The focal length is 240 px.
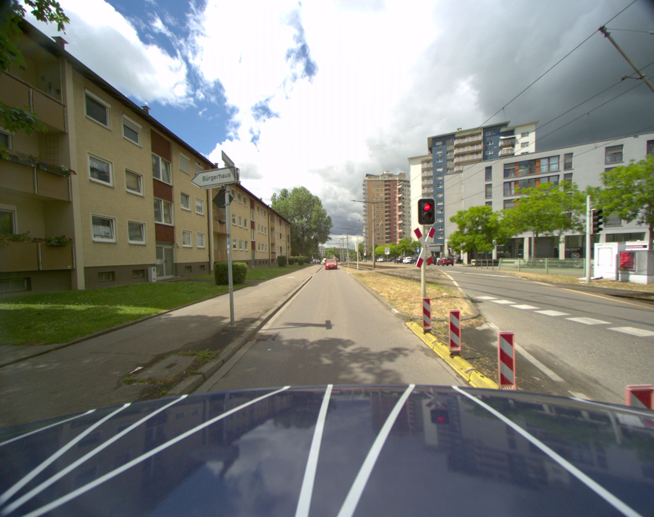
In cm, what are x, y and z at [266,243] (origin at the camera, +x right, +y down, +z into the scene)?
(-966, -232, 3927)

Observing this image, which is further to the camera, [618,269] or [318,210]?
[318,210]

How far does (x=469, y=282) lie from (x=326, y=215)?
178ft

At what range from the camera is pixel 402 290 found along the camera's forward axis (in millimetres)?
11052

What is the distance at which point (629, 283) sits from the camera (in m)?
10.9

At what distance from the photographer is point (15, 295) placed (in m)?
8.48

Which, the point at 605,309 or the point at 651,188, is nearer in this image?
the point at 605,309

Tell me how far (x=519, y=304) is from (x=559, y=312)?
121 centimetres

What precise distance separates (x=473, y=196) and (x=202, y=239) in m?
40.0

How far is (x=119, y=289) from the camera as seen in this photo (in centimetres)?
1161

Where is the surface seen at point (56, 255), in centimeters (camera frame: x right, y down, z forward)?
(-1043, -12, 951)

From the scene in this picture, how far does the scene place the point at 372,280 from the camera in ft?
53.9

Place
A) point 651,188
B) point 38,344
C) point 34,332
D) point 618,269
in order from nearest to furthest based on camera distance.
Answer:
point 38,344
point 34,332
point 618,269
point 651,188

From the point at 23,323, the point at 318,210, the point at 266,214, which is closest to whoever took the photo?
the point at 23,323

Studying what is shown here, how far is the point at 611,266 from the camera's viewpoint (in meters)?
11.7

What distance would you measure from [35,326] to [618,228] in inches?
2067

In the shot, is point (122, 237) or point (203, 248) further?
point (203, 248)

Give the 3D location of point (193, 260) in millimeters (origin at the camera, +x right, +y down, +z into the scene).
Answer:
(-10293, 142, 18892)

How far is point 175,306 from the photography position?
7.93 meters

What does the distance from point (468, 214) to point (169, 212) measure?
1242 inches

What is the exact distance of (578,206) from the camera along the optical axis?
19.3m

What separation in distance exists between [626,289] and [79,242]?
23.4 metres

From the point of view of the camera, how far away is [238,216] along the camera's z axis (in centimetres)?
2794
